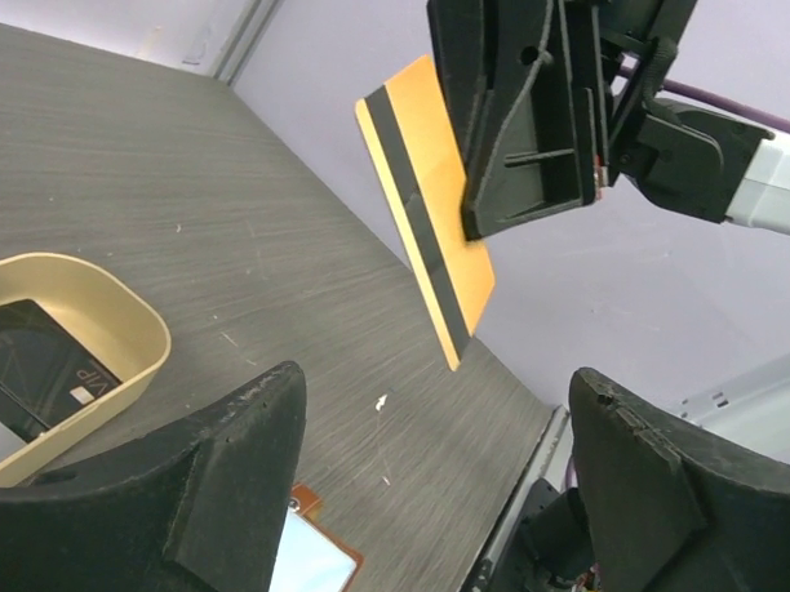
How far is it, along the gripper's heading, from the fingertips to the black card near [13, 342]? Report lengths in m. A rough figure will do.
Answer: 0.11 m
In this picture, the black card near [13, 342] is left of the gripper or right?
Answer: left
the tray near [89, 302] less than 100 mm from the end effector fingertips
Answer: no
